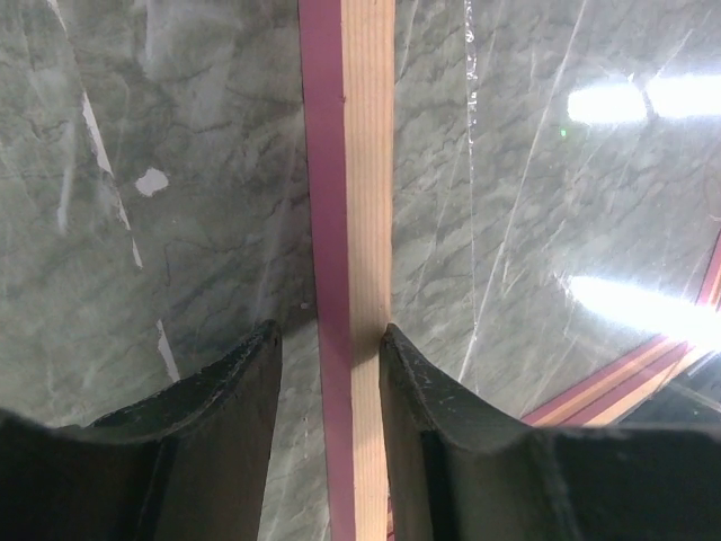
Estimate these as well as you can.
Tell me how far into the scene the point at (237, 357) sits, measured from the camera. I need it in m. 0.11 m.
Now determine: the point at (549, 53) or the point at (372, 176), which is farther from the camera? The point at (549, 53).
Checking: how far is the point at (114, 267) from my camera right now in m? 0.12 m.
how far away is the point at (51, 273) from the camera in this shot
I need it in m. 0.11 m.
How far is the point at (51, 273) located from the point at (372, 176) in m? 0.08 m.
